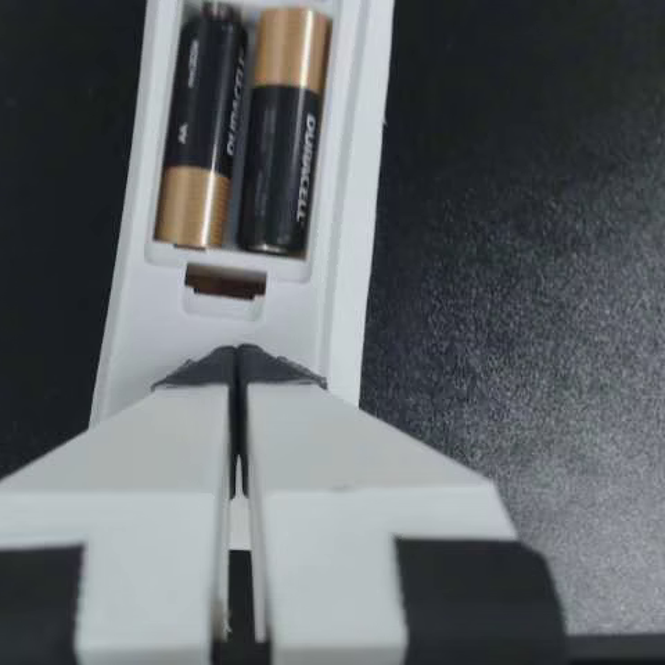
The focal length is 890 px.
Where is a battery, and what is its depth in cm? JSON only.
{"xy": [211, 65], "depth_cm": 18.3}
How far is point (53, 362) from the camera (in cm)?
20.0
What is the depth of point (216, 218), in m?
0.180
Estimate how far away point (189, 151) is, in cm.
17.9
